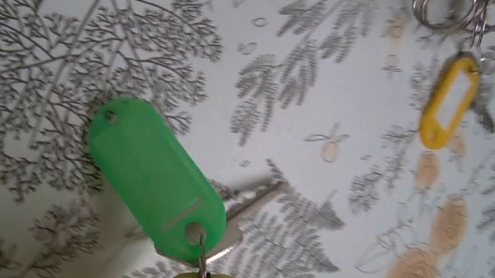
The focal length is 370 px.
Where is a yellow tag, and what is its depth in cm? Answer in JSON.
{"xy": [448, 102], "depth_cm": 17.9}
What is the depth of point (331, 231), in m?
0.150
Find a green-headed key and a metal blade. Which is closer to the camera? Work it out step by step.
Green-headed key: pixel (156, 179), depth: about 9.6 cm
Metal blade: pixel (248, 204), depth: about 13.1 cm
Compare the depths: 9.6 < 13.1
Answer: green-headed key
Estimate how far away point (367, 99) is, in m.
0.153
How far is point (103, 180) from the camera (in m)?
0.107
